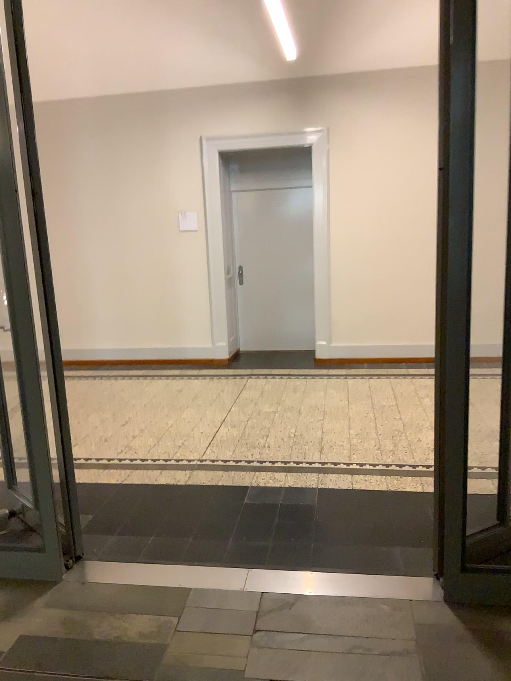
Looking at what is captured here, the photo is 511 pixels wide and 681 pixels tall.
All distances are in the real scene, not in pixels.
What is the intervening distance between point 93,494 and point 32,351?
4.03 ft

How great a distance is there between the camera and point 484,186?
9.63 feet

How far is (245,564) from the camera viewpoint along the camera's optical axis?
2549 mm

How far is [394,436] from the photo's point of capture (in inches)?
158

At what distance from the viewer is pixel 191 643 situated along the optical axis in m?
2.08

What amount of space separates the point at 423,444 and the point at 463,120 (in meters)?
2.40

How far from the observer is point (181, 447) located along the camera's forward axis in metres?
3.99

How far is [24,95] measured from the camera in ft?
7.34

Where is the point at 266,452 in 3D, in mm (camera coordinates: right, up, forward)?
(80, -808, 3846)

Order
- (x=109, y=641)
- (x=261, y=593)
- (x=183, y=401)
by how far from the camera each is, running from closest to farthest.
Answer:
(x=109, y=641)
(x=261, y=593)
(x=183, y=401)

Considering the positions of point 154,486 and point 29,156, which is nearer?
point 29,156

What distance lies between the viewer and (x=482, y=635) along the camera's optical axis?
2.08 meters

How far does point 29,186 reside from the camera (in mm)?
2258

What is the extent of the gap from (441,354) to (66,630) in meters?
1.78

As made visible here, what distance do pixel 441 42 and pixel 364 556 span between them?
2.12 metres

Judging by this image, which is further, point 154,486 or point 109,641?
point 154,486

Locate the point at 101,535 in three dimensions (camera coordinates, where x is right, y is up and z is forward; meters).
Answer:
(-0.76, -1.01, 2.83)

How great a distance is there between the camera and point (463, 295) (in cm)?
204

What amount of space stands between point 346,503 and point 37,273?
197 centimetres

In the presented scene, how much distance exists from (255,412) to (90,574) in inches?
89.2

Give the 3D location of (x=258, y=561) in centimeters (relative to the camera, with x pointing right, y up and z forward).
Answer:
(2, -103, 257)

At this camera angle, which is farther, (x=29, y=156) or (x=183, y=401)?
(x=183, y=401)

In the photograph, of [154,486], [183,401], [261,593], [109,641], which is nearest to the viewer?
[109,641]
